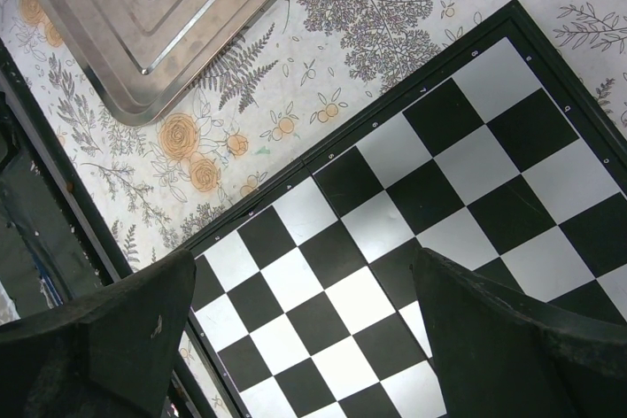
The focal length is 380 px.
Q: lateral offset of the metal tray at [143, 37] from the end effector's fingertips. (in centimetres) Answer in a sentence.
Centering the tool tip on the metal tray at [143, 37] calls for a sideways translation of 13.9 cm to the left.
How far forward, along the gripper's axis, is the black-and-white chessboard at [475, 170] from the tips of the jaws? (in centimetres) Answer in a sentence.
In the gripper's forward direction, the gap from the tips to the black-and-white chessboard at [475, 170] measures 8.4 cm.
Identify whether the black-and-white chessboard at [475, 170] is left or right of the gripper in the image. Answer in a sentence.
The lateral correction needed for the black-and-white chessboard at [475, 170] is to the right.
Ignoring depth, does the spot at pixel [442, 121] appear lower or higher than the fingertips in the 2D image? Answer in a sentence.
The spot at pixel [442, 121] is higher in the 2D image.
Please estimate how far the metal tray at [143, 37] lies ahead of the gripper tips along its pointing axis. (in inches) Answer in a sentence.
Only counting the approach direction, the metal tray at [143, 37] is forward of the fingertip plane by 9.5 in.
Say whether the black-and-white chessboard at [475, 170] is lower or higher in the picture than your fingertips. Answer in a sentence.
The black-and-white chessboard at [475, 170] is higher in the picture.
